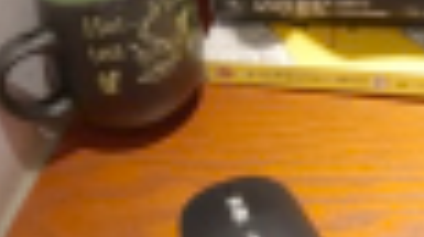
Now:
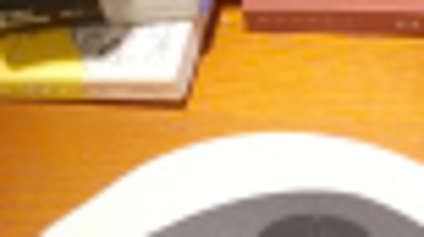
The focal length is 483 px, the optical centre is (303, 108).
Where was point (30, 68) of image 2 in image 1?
[367, 59]
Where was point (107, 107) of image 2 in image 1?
out of view
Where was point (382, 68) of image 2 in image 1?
out of view
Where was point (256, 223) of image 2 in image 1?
out of view
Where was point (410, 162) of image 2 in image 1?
out of view
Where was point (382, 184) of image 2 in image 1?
out of view
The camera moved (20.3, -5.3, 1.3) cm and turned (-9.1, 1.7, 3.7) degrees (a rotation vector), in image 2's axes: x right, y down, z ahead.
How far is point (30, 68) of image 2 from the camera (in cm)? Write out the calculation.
In image 1: (367, 59)
Lens distortion: too large to triangulate
Estimated depth: about 27.3 cm
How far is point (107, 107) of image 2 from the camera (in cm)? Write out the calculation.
In image 1: out of view, so can't triangulate
Estimated depth: about 28.0 cm
